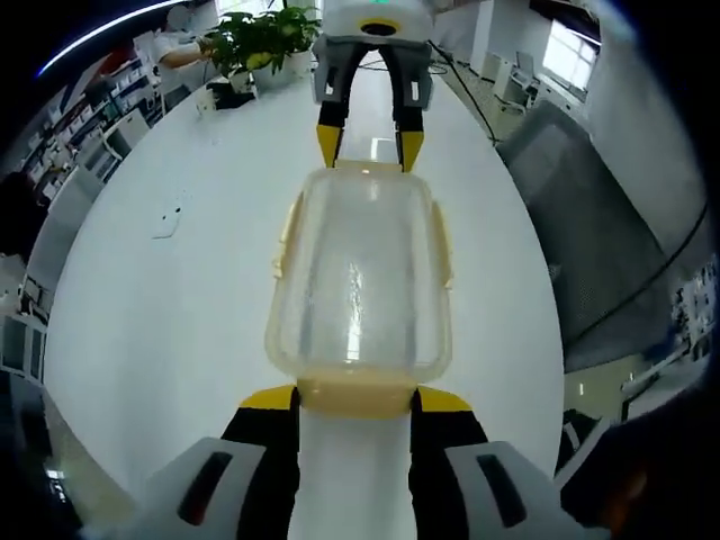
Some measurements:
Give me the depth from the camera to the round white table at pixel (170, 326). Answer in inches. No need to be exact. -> It's about 9in away.
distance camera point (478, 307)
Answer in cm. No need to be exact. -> Point (478, 307) sits about 24cm away.
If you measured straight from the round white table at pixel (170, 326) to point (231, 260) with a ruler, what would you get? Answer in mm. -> Looks like 123mm.
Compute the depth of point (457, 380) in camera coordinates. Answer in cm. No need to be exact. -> About 21cm.
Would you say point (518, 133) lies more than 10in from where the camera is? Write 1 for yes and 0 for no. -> 1
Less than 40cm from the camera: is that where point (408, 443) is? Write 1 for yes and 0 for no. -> 1
